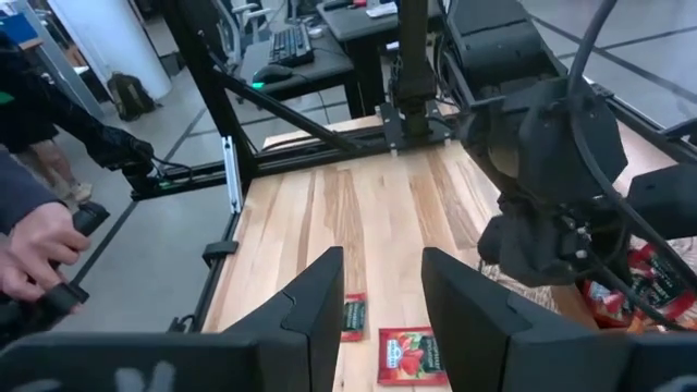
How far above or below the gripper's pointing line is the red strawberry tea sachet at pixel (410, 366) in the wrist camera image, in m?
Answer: 0.247 down
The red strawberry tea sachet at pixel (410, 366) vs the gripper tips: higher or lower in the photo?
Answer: lower
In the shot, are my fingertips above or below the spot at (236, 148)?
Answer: below
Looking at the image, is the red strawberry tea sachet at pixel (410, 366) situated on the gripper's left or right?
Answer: right
